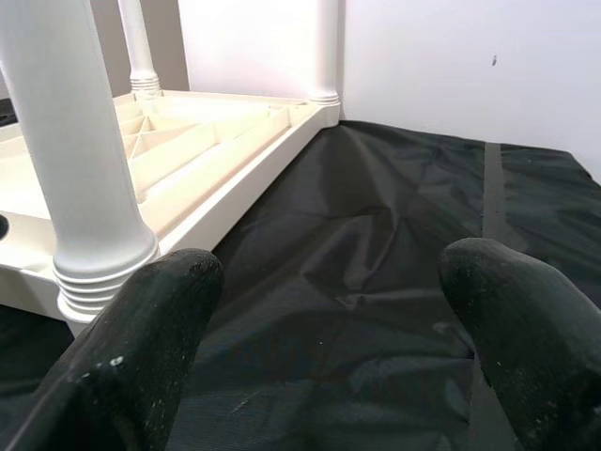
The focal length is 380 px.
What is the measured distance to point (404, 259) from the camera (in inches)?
10.78

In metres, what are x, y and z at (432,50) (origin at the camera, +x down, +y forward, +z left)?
(-0.211, 0.469, -0.162)

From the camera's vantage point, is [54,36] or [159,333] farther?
[54,36]

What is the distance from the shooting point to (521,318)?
0.069m

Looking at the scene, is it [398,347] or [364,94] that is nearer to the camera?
[398,347]

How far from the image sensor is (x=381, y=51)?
494 millimetres

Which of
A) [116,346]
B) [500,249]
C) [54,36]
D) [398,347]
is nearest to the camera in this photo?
[116,346]

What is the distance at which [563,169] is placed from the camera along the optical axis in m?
0.413

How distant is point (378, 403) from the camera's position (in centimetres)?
16.8

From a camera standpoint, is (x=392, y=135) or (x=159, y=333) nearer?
(x=159, y=333)

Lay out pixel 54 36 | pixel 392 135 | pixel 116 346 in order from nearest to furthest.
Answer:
pixel 116 346
pixel 54 36
pixel 392 135

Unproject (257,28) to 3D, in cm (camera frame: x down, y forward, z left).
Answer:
(-28.2, 55.6, 6.3)

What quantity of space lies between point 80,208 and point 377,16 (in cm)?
45.2

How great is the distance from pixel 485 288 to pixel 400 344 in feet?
0.427

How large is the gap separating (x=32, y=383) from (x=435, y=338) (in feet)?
0.646

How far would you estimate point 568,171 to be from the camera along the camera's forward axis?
1.342ft

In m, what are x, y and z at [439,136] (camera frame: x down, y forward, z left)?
(-0.110, 0.495, -0.181)

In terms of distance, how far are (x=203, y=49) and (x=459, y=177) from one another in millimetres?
456

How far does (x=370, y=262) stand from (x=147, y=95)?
49.7 centimetres

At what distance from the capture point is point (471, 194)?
0.360 metres

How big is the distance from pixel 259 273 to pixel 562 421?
20.5 cm

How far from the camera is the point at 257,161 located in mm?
346

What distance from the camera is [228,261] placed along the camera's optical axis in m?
0.267
